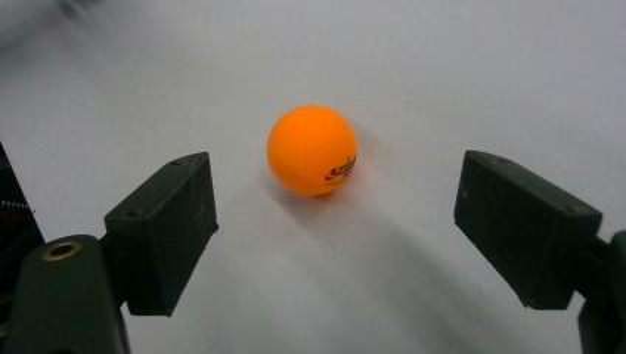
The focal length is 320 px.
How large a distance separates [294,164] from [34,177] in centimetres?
18.8

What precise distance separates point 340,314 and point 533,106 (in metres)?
0.13

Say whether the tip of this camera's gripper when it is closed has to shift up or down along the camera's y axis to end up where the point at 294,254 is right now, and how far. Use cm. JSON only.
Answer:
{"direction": "down", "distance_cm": 2.8}

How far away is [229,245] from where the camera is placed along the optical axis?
5.90 inches

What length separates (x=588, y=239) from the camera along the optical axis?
0.07 meters

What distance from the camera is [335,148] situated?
0.13m

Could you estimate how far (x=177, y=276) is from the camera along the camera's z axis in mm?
77

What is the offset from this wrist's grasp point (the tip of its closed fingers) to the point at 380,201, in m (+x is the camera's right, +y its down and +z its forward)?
(0.022, 0.005, 0.033)

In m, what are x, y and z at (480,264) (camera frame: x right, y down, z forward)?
(0.065, 0.034, 0.123)

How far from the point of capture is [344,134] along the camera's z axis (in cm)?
13.0

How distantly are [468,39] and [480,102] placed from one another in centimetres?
4.9

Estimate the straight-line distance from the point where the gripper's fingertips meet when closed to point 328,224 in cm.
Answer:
3.6

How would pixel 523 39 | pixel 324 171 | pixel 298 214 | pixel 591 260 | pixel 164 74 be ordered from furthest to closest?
pixel 164 74 → pixel 523 39 → pixel 298 214 → pixel 324 171 → pixel 591 260

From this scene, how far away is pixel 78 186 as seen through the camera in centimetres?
19.2

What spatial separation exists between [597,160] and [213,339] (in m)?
0.17

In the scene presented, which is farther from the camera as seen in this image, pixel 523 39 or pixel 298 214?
pixel 523 39

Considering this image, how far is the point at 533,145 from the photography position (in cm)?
14.2

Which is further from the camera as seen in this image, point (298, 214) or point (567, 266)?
point (298, 214)

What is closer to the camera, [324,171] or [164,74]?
[324,171]

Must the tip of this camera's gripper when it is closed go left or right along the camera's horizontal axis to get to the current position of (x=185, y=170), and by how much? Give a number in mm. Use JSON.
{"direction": "left", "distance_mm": 43}

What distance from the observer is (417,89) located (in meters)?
0.17

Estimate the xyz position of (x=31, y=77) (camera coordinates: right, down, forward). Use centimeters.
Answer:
(-23.7, -8.4, 26.9)

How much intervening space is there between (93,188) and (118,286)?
0.15 m

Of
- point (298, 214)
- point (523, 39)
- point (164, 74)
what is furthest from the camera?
point (164, 74)

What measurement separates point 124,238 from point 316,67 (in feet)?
0.53

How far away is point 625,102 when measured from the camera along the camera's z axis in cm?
14.3

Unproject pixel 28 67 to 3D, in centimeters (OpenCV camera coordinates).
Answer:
(-24.8, -9.6, 27.9)
